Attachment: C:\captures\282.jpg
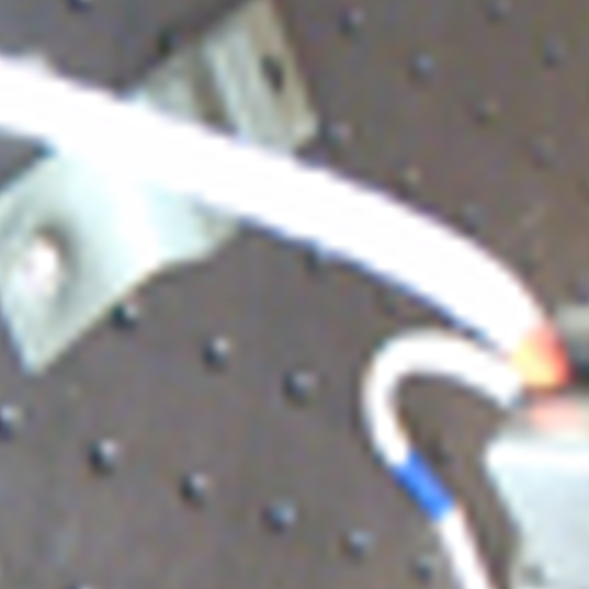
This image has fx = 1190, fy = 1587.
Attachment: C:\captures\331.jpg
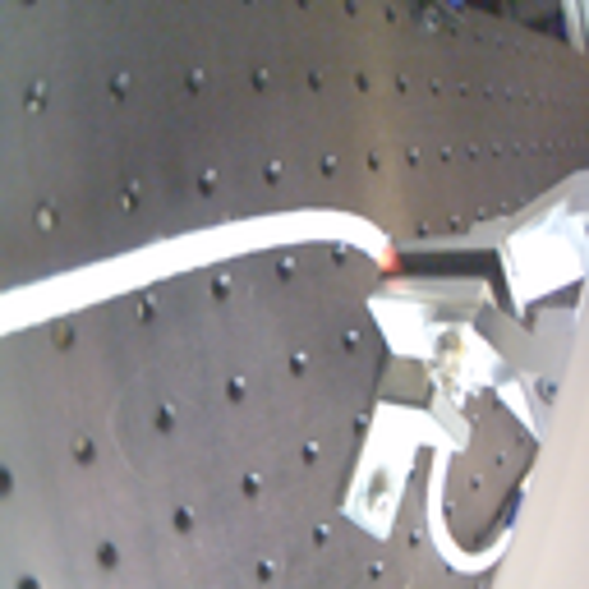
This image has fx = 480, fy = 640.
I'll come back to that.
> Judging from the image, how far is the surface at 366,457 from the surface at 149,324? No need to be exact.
9 centimeters.
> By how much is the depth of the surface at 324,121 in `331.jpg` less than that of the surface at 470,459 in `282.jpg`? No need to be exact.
16 centimeters.
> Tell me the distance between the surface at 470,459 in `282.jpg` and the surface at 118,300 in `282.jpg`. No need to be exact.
11 centimeters.
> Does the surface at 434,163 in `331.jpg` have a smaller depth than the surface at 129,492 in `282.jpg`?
Yes.
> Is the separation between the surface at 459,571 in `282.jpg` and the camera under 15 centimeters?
No.
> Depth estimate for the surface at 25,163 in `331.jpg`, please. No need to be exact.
12 centimeters.
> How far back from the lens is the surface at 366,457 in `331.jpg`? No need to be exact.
18 centimeters.
